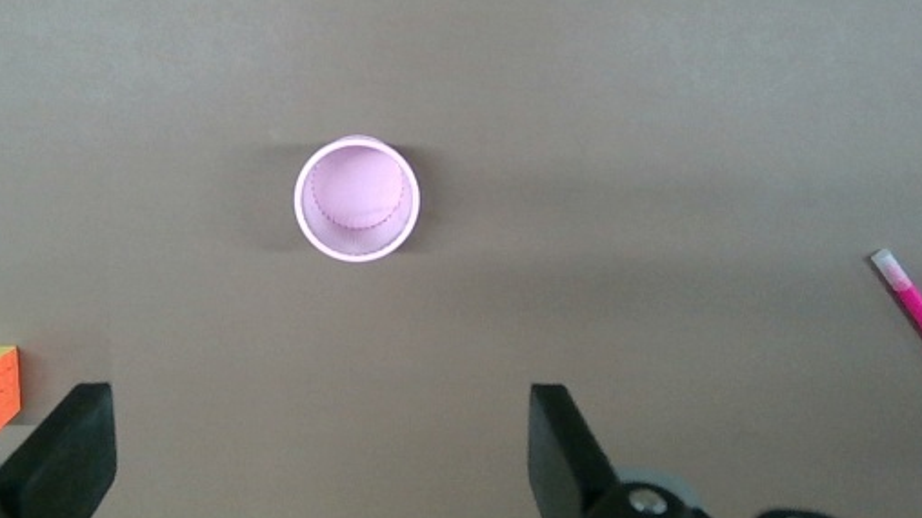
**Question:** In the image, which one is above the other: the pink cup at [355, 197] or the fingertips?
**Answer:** The pink cup at [355, 197].

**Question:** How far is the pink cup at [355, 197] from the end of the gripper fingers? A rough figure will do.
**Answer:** 17 in.

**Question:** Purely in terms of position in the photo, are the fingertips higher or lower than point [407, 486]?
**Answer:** Higher.

